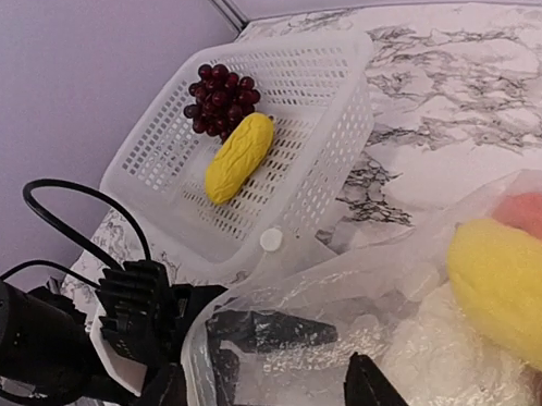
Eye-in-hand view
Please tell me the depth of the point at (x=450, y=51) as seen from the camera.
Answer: The depth is 383 mm.
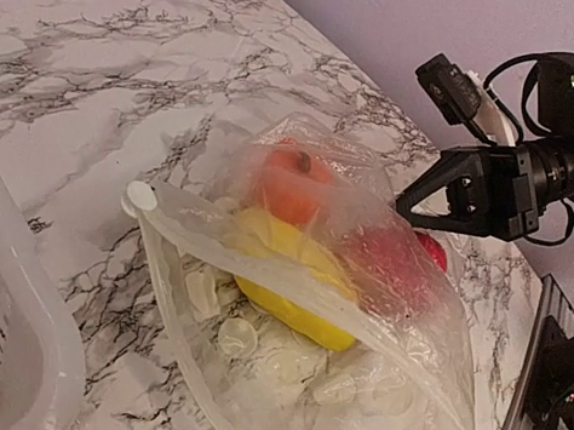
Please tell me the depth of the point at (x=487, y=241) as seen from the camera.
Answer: The depth is 534 mm.
